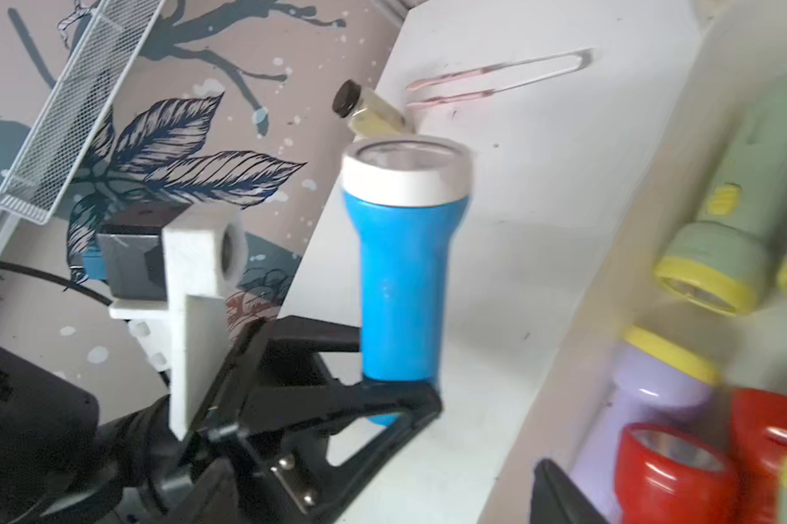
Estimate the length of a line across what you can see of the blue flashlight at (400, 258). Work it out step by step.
Actual size ≈ 9.3 cm
Opposite edges: (392, 380), (409, 135)
Apparent size = √((409 - 392)² + (380 - 135)²) = 246 px
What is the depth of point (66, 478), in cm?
18.7
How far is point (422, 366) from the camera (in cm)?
17.9
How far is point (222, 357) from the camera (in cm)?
20.0
